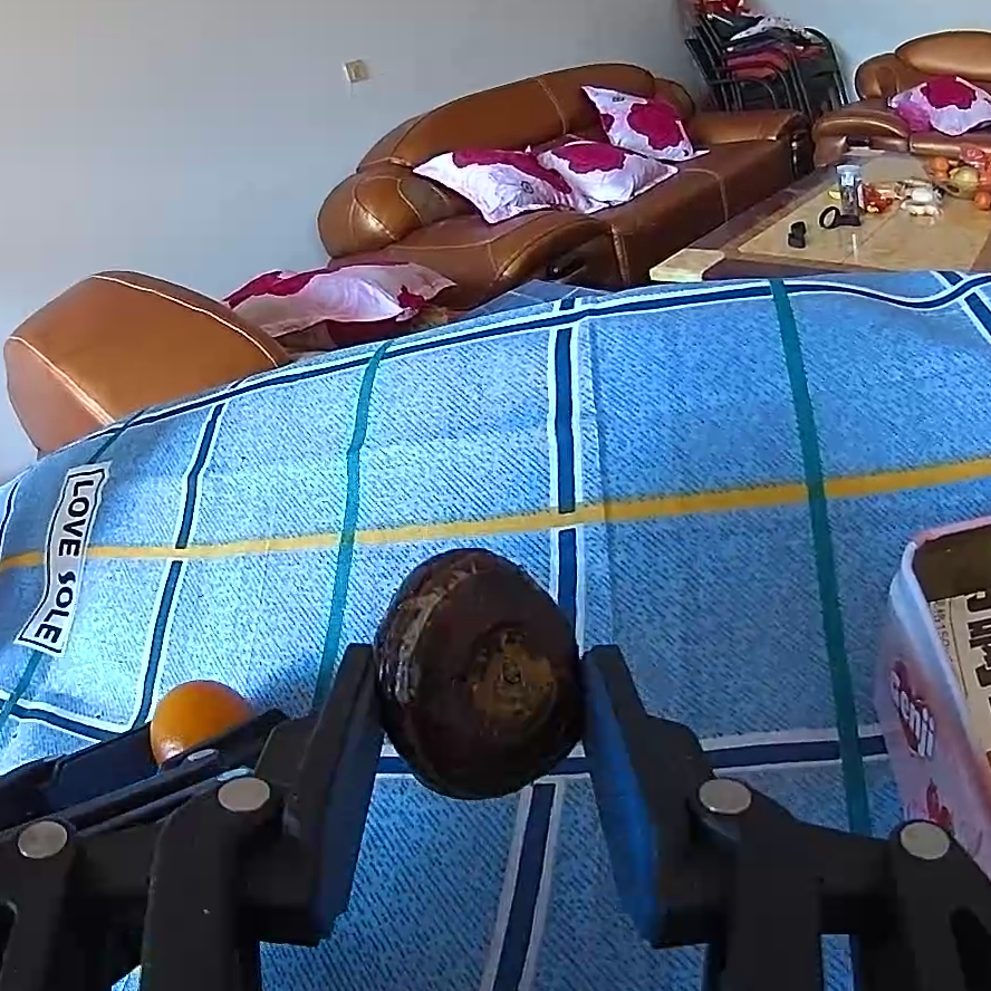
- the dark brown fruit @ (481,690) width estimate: 3.3 cm
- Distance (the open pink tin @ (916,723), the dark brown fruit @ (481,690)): 9.3 cm
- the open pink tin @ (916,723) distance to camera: 11.5 cm
